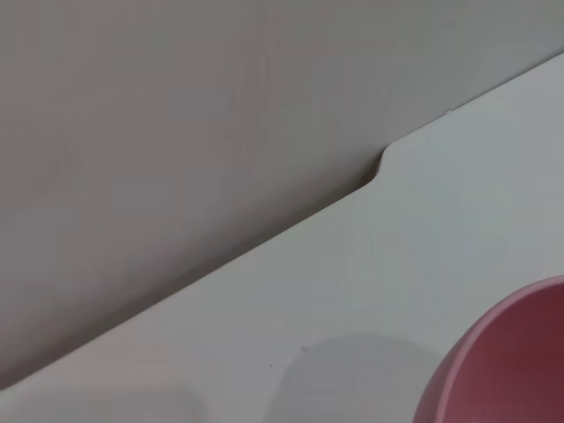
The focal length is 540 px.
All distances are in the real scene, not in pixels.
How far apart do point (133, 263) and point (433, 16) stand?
0.266 m

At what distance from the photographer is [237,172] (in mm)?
342

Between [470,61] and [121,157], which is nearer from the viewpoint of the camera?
[121,157]

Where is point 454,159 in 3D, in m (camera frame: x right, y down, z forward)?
(0.153, -0.046, 0.464)

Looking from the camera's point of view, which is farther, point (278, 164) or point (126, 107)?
point (278, 164)

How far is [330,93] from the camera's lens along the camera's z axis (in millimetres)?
357

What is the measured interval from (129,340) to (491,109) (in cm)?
39.9

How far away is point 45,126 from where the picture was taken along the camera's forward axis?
0.750 ft

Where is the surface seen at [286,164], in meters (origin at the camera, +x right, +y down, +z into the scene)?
(0.008, -0.035, 0.377)

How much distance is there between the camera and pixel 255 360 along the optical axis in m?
0.315

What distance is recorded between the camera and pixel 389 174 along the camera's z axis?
443 mm

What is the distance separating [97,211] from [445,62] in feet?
1.003

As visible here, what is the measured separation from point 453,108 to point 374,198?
159 millimetres

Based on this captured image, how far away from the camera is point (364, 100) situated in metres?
0.392

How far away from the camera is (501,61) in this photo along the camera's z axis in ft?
1.694

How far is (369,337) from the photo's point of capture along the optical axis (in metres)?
0.336

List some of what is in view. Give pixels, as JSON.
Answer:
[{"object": "round matte pink bowl", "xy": [508, 361]}]

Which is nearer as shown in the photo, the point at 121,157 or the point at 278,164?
the point at 121,157
